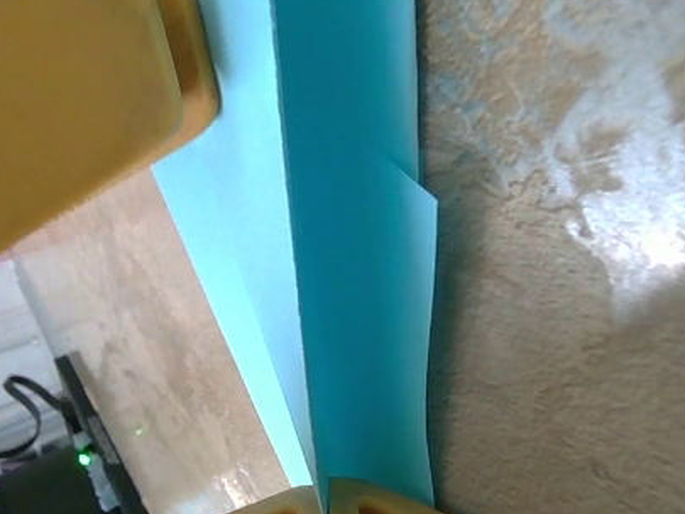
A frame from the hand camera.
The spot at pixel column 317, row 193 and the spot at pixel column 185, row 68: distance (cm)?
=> 2
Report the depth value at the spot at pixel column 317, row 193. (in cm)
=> 6
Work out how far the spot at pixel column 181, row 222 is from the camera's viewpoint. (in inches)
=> 5
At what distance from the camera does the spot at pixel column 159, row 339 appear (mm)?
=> 192
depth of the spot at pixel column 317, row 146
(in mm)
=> 61
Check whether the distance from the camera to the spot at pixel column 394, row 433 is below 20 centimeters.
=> Yes
